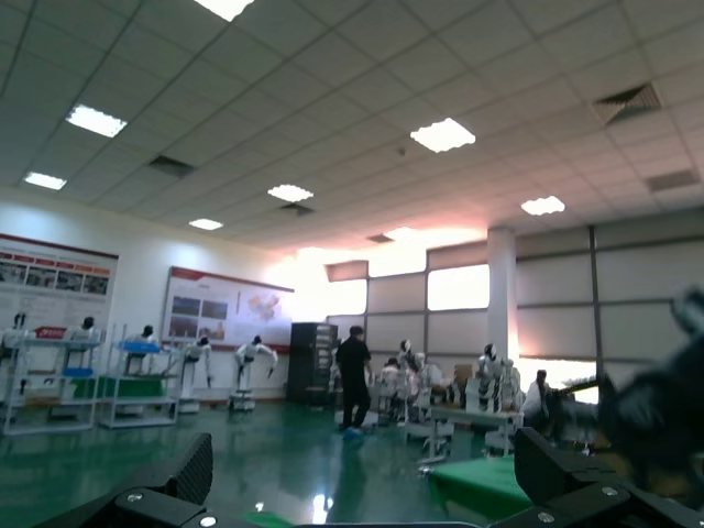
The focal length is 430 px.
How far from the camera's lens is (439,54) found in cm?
369.1

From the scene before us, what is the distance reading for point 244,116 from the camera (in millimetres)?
4773

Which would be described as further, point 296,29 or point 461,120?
point 461,120

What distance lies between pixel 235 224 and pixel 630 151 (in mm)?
6606

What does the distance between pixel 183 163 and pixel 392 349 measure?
5607mm

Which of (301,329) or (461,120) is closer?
(461,120)

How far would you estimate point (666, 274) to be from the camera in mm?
6524

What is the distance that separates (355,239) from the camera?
904.5 cm

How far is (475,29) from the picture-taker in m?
3.40

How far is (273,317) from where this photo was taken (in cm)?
980.0

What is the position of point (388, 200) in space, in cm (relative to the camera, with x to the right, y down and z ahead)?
(64.0, -98.6, 695.8)

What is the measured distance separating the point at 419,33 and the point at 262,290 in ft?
23.82

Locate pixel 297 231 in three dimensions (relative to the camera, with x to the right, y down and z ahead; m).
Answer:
(-1.040, -0.617, 8.748)

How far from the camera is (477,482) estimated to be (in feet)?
6.04

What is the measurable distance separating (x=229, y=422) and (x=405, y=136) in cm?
518.6

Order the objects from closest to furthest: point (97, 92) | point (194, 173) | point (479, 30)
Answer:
point (479, 30)
point (97, 92)
point (194, 173)

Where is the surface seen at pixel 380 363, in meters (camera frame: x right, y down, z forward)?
(0.667, 2.183, 9.298)

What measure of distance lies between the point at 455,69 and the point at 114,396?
5.93 meters

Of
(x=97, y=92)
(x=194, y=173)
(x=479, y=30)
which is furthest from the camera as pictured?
(x=194, y=173)

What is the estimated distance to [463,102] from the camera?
4.35 meters

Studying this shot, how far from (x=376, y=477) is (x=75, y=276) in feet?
20.21

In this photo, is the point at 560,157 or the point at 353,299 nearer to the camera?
the point at 560,157

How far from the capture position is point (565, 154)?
5213 millimetres
